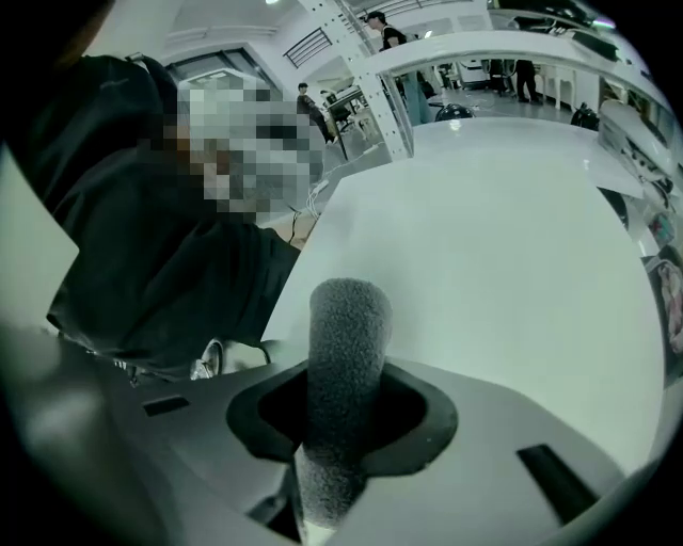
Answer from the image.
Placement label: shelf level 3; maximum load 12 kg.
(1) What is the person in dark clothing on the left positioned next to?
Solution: The person in dark clothing is next to the white table.
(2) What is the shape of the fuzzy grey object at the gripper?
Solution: The fuzzy grey object is roughly cylindrical with a rounded end.
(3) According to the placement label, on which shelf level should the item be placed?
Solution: Shelf level 3.
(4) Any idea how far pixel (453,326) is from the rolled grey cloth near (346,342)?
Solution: Around 14.0 cm.
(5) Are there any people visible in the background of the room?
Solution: Yes, several people are visible in the background.
